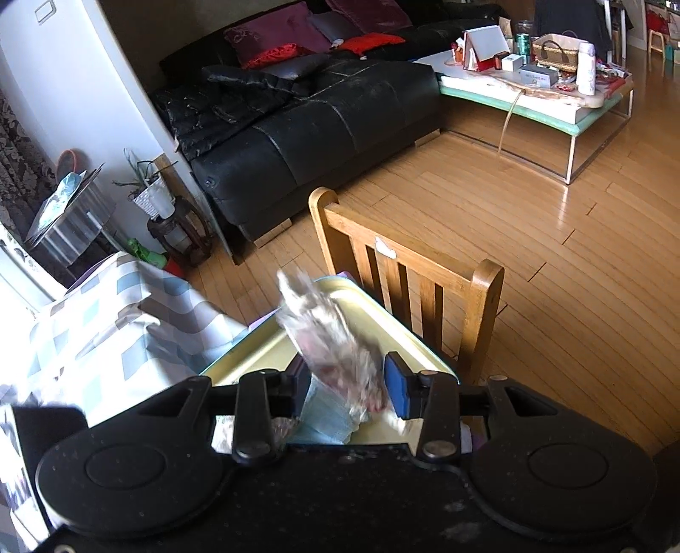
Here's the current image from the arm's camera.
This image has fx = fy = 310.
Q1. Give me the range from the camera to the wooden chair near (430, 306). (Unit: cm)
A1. Depth: 29.3 cm.

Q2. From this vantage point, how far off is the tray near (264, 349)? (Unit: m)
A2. Estimated at 0.321 m.

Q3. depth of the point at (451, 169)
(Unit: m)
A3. Depth: 1.060 m.

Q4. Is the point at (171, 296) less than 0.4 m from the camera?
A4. No.

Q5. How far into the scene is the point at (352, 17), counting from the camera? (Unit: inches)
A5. I'd say 66.7 in.

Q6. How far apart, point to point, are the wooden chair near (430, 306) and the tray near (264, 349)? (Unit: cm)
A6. That's roughly 17.6 cm.

